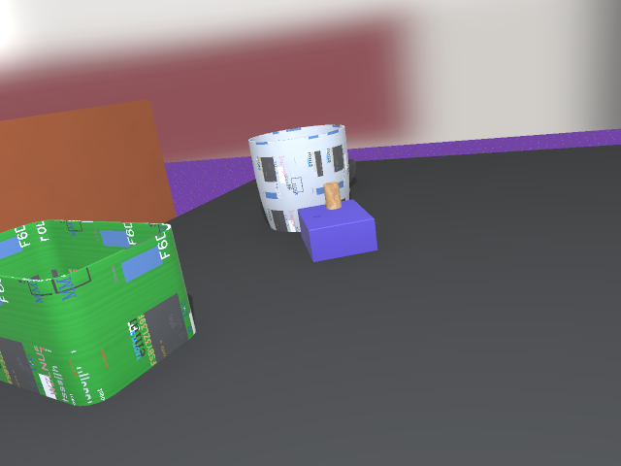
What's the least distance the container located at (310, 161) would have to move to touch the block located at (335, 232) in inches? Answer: 0.3
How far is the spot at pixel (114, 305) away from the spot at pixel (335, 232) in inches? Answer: 7.3
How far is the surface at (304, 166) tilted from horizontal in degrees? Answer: 89
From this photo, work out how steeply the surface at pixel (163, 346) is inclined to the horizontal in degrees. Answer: 90
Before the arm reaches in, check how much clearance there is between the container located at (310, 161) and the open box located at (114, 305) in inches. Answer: 6.8
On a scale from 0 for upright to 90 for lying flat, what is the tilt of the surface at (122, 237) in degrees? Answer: 0
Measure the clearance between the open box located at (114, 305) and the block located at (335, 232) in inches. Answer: 4.6
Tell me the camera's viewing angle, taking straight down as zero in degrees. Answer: 72
